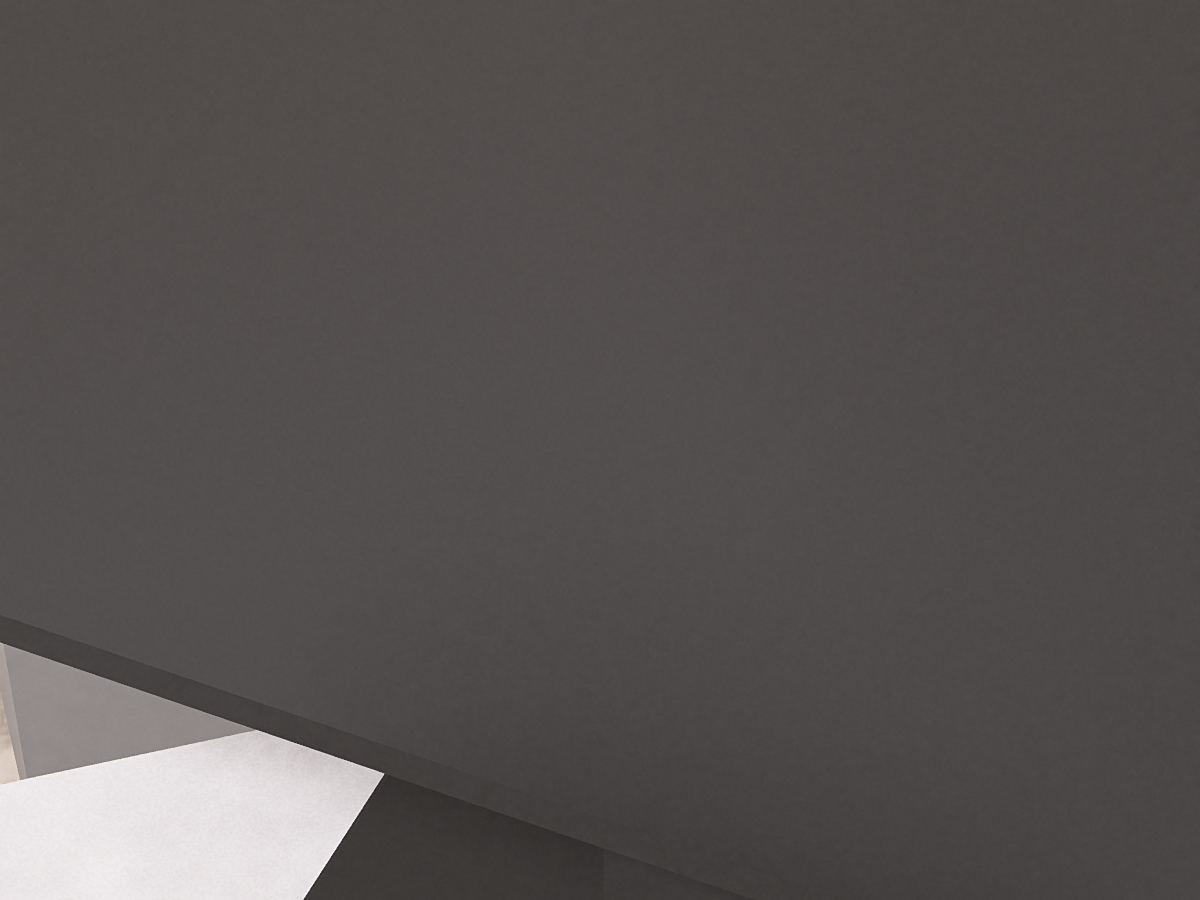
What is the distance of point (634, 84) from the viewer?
2.128 ft

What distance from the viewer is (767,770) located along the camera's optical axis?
0.76 m

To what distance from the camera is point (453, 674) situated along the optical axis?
786mm

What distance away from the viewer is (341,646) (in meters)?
0.80

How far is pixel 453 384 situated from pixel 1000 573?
0.12m

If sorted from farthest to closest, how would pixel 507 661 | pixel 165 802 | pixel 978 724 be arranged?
pixel 165 802, pixel 507 661, pixel 978 724

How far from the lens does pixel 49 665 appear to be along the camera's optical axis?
1839 mm

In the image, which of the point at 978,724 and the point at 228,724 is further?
the point at 228,724

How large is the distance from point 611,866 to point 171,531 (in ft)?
0.43

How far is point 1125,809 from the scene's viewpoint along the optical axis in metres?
0.72

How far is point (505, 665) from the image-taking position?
77.6cm

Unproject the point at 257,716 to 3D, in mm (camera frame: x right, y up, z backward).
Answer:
(-81, -63, -828)

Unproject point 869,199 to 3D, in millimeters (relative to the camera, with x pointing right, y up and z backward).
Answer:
(50, 46, -643)

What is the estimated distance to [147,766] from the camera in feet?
3.04

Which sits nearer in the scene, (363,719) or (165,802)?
(363,719)

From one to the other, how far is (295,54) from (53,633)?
0.21 metres

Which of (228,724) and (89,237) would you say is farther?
(228,724)

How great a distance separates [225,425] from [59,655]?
112 millimetres

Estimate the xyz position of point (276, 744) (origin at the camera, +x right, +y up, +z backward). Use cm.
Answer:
(-8.7, -7.9, -93.3)

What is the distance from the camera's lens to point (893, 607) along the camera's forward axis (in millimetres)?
711

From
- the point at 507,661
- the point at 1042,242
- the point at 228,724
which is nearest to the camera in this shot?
the point at 1042,242

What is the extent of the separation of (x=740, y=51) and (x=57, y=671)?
126.5 cm

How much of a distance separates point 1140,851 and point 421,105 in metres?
0.22
